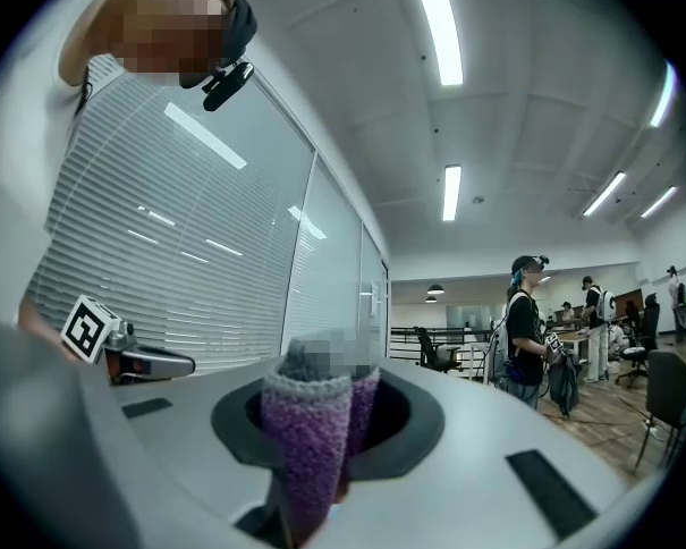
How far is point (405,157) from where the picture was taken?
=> 238.1 cm, roughly.
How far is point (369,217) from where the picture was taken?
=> 245.7 cm, roughly.
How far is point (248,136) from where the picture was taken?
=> 63.2 cm, roughly.
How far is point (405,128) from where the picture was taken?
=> 191.9 cm, roughly.
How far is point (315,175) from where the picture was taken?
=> 117.2 cm, roughly.
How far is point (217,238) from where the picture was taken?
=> 54.2 cm, roughly.
